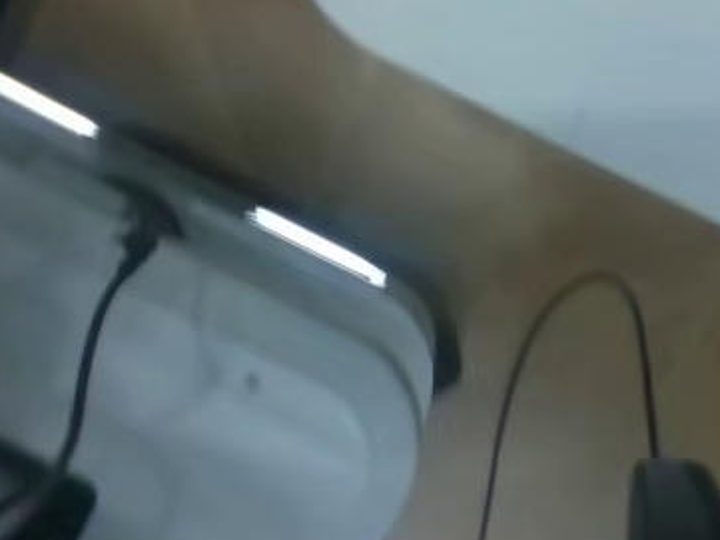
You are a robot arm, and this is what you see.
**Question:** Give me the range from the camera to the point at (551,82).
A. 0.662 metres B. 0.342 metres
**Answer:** B

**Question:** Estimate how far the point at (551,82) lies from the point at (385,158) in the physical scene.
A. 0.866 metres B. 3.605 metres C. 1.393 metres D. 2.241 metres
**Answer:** A

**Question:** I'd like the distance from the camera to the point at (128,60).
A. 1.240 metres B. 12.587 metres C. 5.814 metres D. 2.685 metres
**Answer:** A

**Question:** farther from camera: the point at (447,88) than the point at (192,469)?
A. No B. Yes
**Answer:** A

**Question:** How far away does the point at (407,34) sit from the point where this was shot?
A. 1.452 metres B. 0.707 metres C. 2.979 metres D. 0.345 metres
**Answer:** D

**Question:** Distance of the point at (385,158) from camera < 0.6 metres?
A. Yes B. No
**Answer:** B

